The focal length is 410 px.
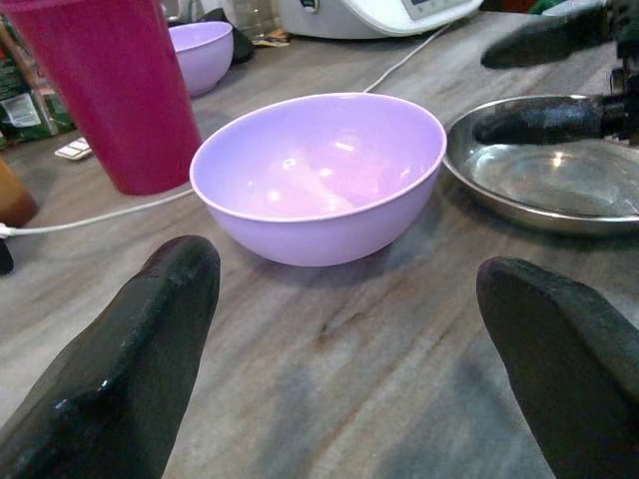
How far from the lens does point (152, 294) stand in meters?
0.069

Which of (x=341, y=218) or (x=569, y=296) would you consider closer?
(x=569, y=296)

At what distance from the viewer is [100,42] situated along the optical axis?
0.262 metres

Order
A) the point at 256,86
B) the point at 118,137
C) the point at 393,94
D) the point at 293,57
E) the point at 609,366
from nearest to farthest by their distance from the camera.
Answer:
the point at 609,366
the point at 118,137
the point at 393,94
the point at 256,86
the point at 293,57

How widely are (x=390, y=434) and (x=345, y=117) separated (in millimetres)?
204

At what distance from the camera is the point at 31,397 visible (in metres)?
0.056

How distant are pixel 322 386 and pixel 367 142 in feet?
0.554

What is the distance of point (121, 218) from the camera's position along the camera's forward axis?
0.312m

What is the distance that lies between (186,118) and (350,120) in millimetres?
139

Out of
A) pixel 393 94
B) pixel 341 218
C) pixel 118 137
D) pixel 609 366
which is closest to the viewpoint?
pixel 609 366

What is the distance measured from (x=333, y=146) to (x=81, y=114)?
0.187 metres

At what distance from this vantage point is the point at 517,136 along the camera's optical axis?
0.232m

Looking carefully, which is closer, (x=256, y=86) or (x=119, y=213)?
(x=119, y=213)

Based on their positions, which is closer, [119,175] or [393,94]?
[119,175]

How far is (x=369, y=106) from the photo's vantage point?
0.274 meters

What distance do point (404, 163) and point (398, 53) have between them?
32.6cm

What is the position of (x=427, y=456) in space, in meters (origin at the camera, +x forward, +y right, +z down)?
(0.155, 0.040, 0.083)

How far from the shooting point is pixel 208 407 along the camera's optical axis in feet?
0.597

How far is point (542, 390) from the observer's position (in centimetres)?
7.6

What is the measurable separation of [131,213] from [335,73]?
304mm

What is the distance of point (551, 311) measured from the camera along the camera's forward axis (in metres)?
0.072

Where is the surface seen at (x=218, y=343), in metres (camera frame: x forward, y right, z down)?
(0.208, -0.054, 0.053)

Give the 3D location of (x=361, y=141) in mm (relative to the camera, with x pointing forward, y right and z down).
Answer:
(283, 27, -69)
